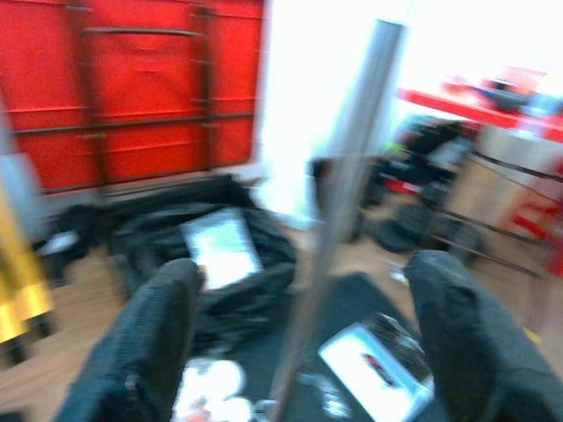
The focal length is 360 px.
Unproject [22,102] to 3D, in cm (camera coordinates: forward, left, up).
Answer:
(95.8, 71.5, 28.7)

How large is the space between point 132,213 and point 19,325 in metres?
0.399

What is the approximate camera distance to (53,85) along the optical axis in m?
0.973

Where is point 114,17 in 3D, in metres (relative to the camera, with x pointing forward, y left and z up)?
(0.959, 0.465, 0.519)

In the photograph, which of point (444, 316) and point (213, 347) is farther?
point (213, 347)

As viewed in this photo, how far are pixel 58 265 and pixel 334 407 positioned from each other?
35.95 inches

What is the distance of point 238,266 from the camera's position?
1032 millimetres

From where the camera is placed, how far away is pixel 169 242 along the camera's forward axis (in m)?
1.029

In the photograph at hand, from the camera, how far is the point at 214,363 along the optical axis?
2.908 feet

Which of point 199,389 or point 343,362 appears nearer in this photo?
point 199,389

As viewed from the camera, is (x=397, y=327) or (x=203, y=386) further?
(x=397, y=327)

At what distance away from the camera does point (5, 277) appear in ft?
3.190

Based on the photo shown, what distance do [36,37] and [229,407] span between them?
1031 millimetres

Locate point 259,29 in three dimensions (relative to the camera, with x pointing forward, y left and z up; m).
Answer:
(1.198, 0.090, 0.605)

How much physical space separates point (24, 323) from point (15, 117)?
0.554 m

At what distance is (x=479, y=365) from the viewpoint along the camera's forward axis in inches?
2.61

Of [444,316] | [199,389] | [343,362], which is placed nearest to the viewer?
[444,316]

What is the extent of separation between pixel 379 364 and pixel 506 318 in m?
1.016

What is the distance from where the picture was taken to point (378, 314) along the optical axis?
1136mm

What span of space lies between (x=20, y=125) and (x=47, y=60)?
0.652 feet

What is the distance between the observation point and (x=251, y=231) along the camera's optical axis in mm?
1078

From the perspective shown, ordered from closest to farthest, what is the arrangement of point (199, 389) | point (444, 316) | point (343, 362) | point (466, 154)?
point (444, 316) → point (199, 389) → point (343, 362) → point (466, 154)

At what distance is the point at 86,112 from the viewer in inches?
41.20
